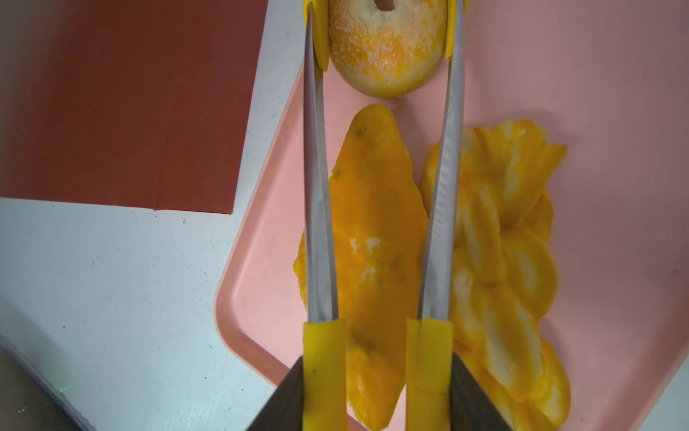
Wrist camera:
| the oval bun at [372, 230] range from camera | 123 mm. |
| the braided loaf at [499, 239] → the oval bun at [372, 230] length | 66 mm. |
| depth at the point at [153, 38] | 126 mm. |
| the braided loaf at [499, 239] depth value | 125 mm. |
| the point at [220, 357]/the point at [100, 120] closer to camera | The point at [100, 120]. |
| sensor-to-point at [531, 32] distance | 147 mm. |
